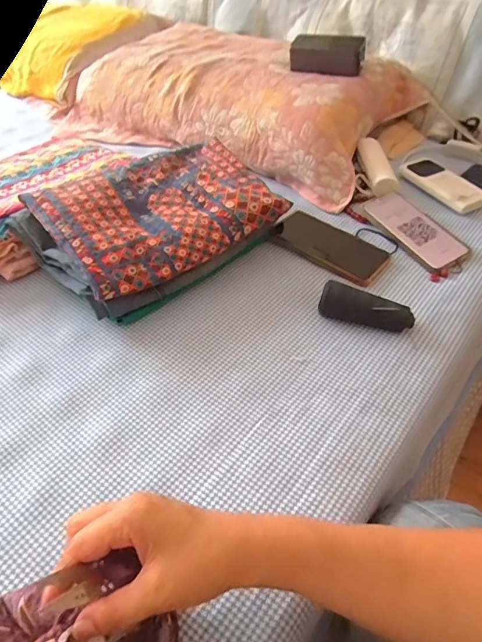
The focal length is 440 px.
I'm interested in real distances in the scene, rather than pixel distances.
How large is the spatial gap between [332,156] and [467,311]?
1.072 feet

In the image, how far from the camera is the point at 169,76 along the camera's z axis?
0.842 metres

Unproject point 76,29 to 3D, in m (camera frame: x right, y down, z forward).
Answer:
(-0.382, -0.676, 1.016)

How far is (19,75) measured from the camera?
1.055 meters

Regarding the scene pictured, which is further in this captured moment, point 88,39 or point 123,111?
point 88,39

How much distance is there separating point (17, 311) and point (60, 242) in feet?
0.356

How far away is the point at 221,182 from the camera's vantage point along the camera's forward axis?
24.11 inches

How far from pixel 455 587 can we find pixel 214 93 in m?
0.805

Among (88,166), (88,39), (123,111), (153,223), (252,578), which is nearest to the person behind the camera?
(252,578)

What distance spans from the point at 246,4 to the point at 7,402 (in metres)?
1.061

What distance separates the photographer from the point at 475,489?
897 millimetres

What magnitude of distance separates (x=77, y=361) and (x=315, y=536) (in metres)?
0.328

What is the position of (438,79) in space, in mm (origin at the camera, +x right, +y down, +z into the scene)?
(390, -476, 863)

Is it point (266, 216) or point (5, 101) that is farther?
point (5, 101)

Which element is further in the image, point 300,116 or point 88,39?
point 88,39

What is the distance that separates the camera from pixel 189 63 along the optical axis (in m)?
0.884

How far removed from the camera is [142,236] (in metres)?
0.536

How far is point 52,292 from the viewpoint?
1.853 feet

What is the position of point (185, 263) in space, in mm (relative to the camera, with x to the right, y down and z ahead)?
(-67, -71, 535)

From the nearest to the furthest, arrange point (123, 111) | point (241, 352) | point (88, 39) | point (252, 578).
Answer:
point (252, 578) → point (241, 352) → point (123, 111) → point (88, 39)

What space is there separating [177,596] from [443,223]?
660 millimetres

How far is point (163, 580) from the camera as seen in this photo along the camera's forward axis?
0.831ft

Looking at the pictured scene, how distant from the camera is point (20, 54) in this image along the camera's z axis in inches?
42.13
